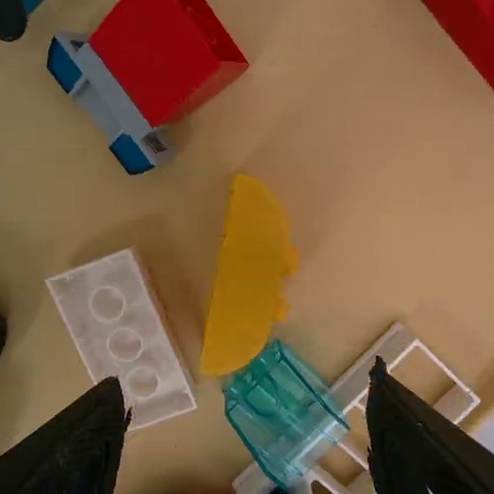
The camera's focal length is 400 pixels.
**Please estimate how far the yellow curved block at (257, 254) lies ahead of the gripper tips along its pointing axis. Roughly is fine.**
43 mm

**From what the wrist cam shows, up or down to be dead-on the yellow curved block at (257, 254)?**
up

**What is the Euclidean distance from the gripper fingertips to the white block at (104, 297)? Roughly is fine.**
70 mm

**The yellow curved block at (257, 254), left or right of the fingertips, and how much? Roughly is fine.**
right: 4 mm

